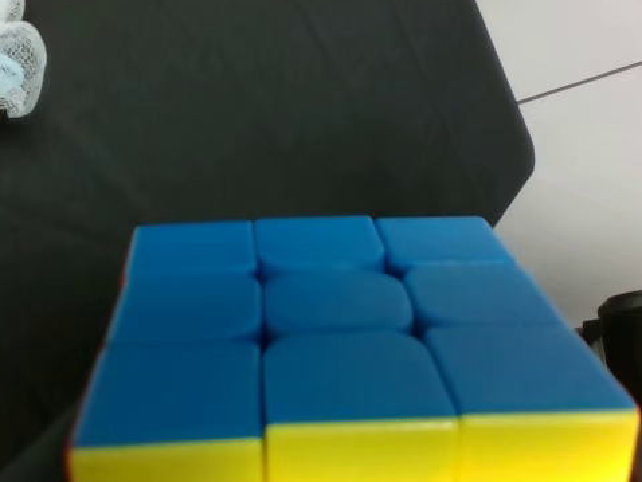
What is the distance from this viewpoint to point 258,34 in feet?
1.598

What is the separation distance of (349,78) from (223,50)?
118mm

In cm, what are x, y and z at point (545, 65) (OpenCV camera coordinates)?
(21.1, -16.6, 77.9)

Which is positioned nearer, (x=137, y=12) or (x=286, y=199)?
(x=137, y=12)

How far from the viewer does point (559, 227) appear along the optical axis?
90.7 centimetres

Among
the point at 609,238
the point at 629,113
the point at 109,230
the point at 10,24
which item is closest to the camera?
the point at 10,24

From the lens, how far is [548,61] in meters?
0.775

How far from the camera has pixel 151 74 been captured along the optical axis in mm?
416

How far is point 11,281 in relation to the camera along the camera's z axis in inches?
13.32

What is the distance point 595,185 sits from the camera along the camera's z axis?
2.785 feet

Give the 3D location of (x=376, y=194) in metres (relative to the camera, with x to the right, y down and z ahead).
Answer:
(0.038, -0.032, 0.552)

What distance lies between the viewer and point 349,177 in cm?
53.2

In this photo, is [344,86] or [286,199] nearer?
[286,199]

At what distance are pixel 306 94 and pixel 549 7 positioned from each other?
1.112 feet

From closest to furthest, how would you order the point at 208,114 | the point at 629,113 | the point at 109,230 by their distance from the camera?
1. the point at 109,230
2. the point at 208,114
3. the point at 629,113

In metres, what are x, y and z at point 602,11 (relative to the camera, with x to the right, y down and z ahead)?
(0.248, -0.203, 0.735)

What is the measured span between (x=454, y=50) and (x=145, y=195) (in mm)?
361

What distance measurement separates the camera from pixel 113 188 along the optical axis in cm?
38.6

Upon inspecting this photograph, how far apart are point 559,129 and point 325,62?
1.197 feet

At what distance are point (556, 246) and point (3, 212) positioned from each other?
2.322 feet

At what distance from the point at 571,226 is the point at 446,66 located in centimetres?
32.0

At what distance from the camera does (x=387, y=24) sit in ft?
1.966

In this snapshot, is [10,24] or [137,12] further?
[137,12]
